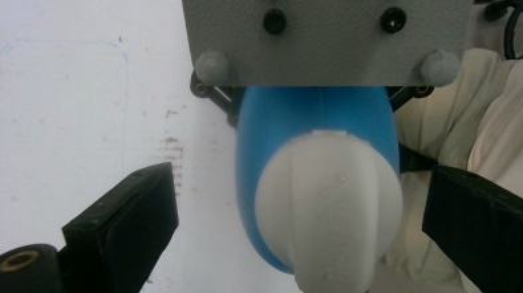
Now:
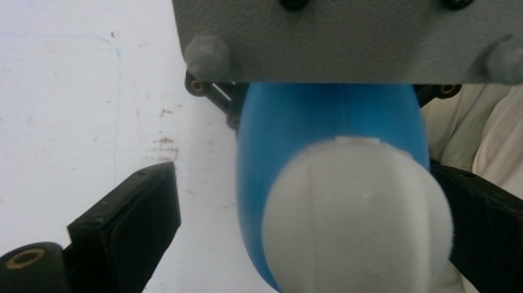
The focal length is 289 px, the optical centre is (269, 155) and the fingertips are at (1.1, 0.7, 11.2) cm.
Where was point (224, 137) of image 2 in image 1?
[227, 136]
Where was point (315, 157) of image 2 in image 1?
[295, 145]
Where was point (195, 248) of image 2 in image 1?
[200, 244]
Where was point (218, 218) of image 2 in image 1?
[221, 214]
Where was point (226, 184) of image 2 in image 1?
[229, 182]
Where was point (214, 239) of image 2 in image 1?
[218, 234]
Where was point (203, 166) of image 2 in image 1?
[207, 164]
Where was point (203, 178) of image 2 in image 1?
[207, 175]
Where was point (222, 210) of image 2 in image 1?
[225, 206]
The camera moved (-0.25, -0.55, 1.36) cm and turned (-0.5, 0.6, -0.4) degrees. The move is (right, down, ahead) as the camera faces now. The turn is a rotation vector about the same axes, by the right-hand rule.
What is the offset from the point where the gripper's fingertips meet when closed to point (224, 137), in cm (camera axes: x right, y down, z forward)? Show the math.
In image 1: (227, 136)
Lens distortion: small
Without the rotation = (227, 136) rotated by (0.5, -0.6, 0.4) degrees = (224, 133)
Parallax in y = 133 - 137 = -4 px, too small to triangulate
Estimated depth ~ 33.4 cm
Right of the camera ~ -5.1 cm
Down from the camera ~ -2.2 cm
From the fingertips = (right, down, depth) - fingertips = (-5.1, -2.2, 33.4) - (1.1, 0.7, 11.2) = (-6.2, -2.9, 22.2) cm
Is that point where the fingertips would close? no
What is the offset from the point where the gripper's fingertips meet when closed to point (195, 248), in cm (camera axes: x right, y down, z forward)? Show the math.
In image 1: (200, 244)
Lens distortion: small
Without the rotation = (200, 244) rotated by (0.5, -0.6, 0.4) degrees = (196, 241)
Parallax in y = 241 - 248 = -7 px, too small to triangulate
Estimated depth ~ 34.0 cm
Right of the camera = (x - centre x) * depth / focal length = (195 - 269) * 34.0 / 289 = -8.7 cm
Down from the camera = (y - centre y) * depth / focal length = (248 - 155) * 34.0 / 289 = 10.9 cm
From the fingertips = (right, down, depth) - fingertips = (-8.7, 10.9, 34.0) - (1.1, 0.7, 11.2) = (-9.8, 10.2, 22.8) cm
Is that point where the fingertips would close? no
